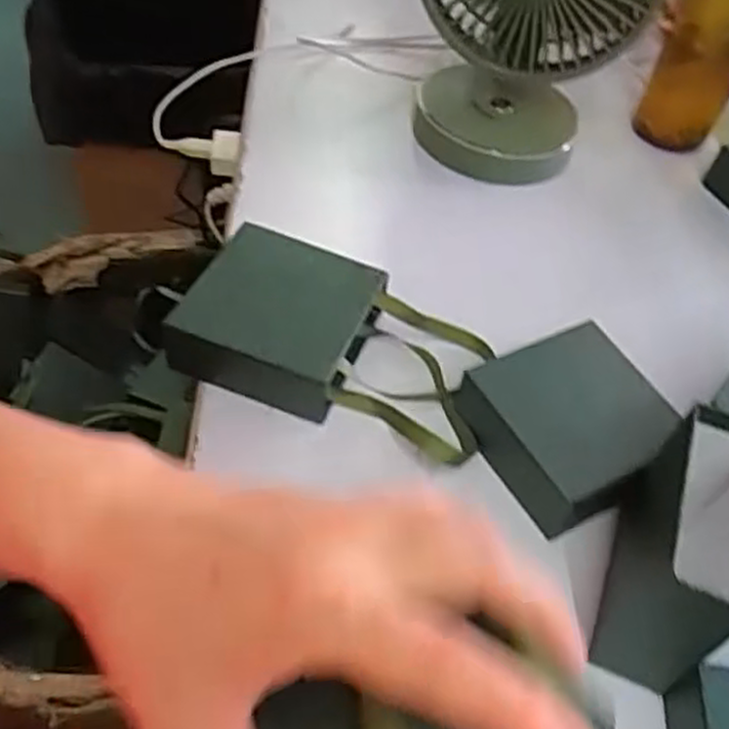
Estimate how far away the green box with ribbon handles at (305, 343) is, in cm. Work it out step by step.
Edge pixels: (165, 332), (477, 449)
Physical size ≈ 18.0 cm
Size in the image = sqrt((477 - 165)^2 + (449 - 332)^2) = 333 px
Focal length ≈ 780 px
Depth = focal length * physical size / size in the image = 780 * 18.0 / 333 = 42.2 cm
